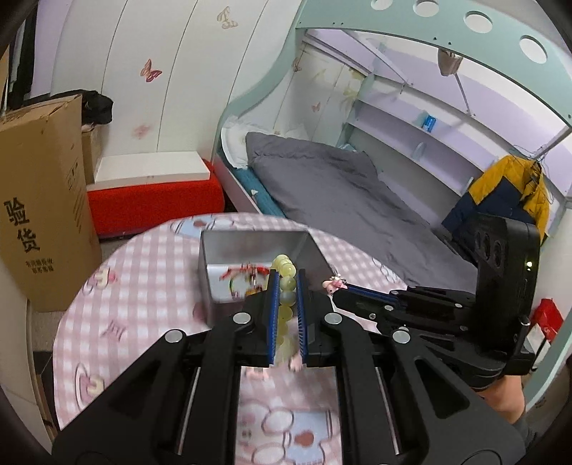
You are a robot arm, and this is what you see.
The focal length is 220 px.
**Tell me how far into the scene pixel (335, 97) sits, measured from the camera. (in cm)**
Approximately 158.1 centimeters.

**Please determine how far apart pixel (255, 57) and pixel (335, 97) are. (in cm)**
Straight line: 78.2 centimeters.

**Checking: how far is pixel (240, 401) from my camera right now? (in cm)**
Pixel (240, 401) sits about 15.4 centimeters away.

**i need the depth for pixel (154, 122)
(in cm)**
About 100.8 centimeters.

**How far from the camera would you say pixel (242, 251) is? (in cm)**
27.9 centimeters, roughly.

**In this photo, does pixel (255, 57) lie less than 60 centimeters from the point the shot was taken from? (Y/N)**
N

